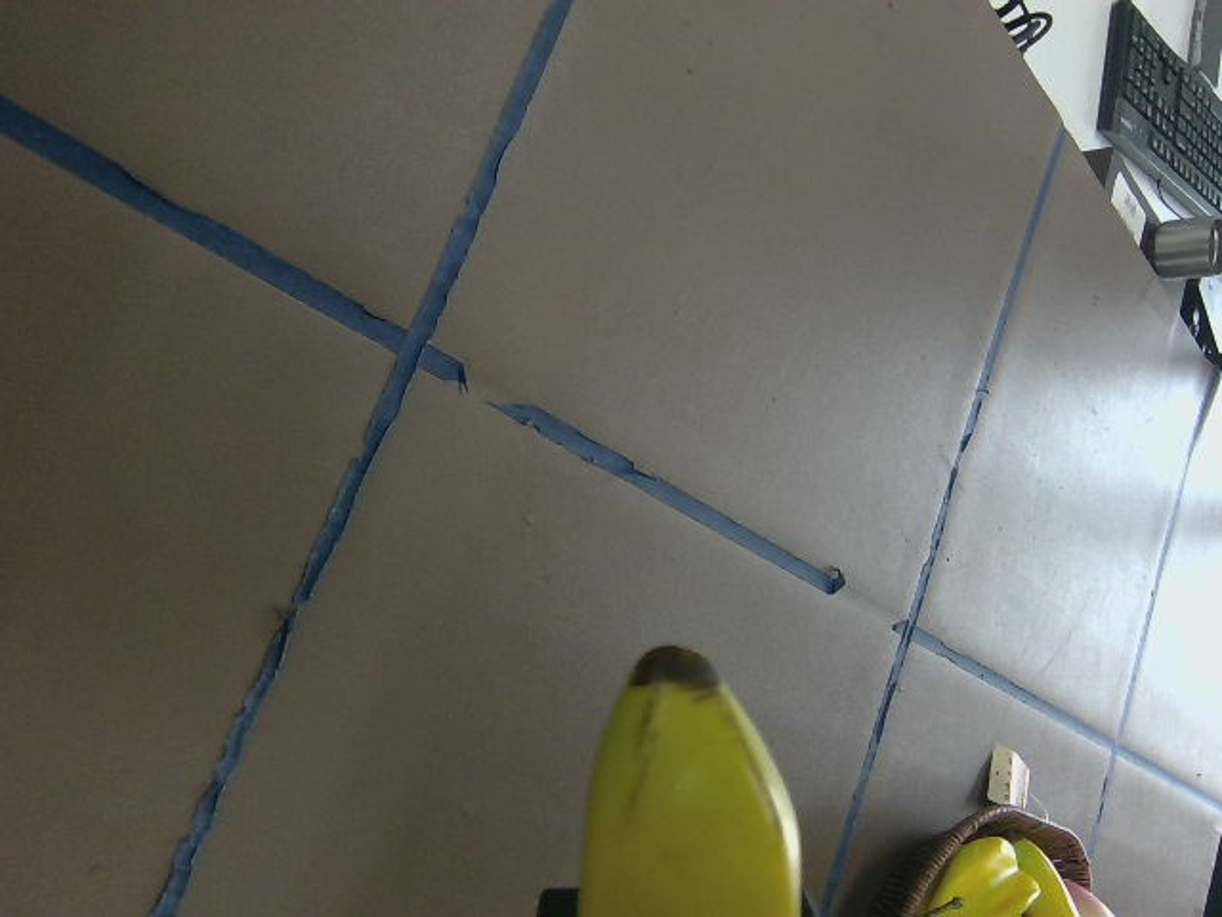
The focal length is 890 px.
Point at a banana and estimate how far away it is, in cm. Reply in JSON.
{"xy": [690, 816], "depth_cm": 13.0}
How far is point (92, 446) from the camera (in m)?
0.278
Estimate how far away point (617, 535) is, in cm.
41.8
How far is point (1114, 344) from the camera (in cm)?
75.1
